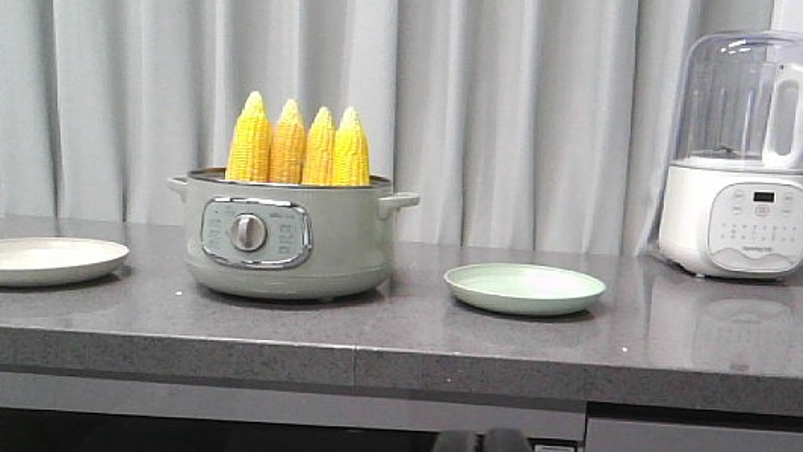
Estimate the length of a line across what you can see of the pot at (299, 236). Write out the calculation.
True size ≈ 22.9 cm
Endpoints: (185, 230), (392, 241)
Size in pixels = √((392 − 185)² + (241 − 230)²) = 207 px
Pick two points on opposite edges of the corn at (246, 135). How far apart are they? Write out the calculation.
True size ≈ 4.2 cm
Endpoints: (233, 135), (269, 137)
Size in pixels = √((269 − 233)² + (137 − 135)²) = 36 px
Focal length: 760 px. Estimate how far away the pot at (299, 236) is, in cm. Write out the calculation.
Distance = focal length × true size ÷ size in pixels = 760 × 22.9 ÷ 207 = 84.1 cm
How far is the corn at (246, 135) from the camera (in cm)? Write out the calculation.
Distance = focal length × true size ÷ size in pixels = 760 × 4.2 ÷ 36 = 88.7 cm
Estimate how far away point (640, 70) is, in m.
1.279
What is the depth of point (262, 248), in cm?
79.9
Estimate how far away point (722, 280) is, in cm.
115.4
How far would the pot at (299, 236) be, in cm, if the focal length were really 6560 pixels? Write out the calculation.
Distance = focal length × true size ÷ size in pixels = 6560 × 22.9 ÷ 207 = 725.7 cm
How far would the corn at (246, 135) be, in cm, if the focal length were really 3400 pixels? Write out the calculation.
Distance = focal length × true size ÷ size in pixels = 3400 × 4.2 ÷ 36 = 396.7 cm
